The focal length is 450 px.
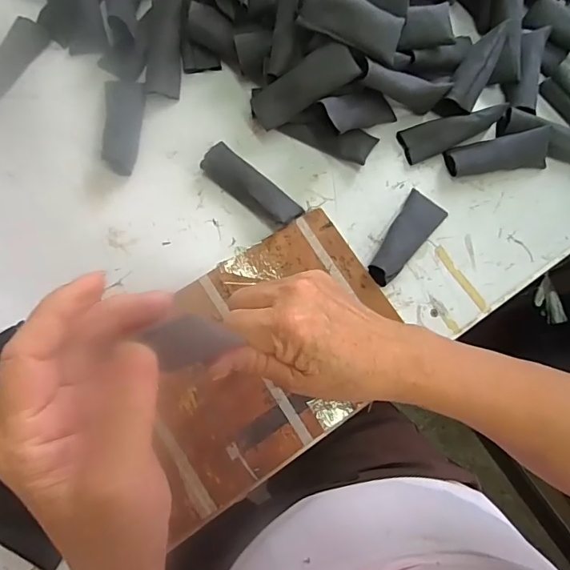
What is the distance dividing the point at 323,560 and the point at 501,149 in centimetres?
42.2

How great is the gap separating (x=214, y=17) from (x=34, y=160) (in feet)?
0.760

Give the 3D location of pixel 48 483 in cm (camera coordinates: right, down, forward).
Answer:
(-8.7, 7.3, 16.5)

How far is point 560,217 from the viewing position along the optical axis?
480 millimetres

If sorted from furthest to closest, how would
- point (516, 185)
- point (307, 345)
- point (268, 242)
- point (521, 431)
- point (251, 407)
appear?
point (516, 185)
point (268, 242)
point (251, 407)
point (521, 431)
point (307, 345)

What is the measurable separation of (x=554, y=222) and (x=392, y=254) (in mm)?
195

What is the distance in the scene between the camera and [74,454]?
0.173 m

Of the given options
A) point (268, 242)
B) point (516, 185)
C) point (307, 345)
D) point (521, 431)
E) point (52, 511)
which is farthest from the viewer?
point (516, 185)

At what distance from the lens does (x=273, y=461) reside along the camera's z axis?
38.7 centimetres

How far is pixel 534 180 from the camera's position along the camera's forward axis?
1.587 feet

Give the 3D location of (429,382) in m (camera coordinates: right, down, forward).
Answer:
(0.082, 0.055, 0.255)

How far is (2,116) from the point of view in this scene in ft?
1.520

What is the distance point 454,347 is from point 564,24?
451 mm

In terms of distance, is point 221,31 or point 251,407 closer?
point 251,407

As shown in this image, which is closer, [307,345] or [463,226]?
[307,345]

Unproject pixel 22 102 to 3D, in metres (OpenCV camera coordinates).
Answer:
(-0.272, -0.189, 0.467)

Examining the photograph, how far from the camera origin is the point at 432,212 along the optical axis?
0.453 meters

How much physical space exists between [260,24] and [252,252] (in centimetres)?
24.2

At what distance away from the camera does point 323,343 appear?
0.236 m

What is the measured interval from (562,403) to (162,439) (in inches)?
11.76

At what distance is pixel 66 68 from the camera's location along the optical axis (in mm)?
479

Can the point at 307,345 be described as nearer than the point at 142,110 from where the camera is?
Yes

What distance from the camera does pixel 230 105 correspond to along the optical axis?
18.92 inches
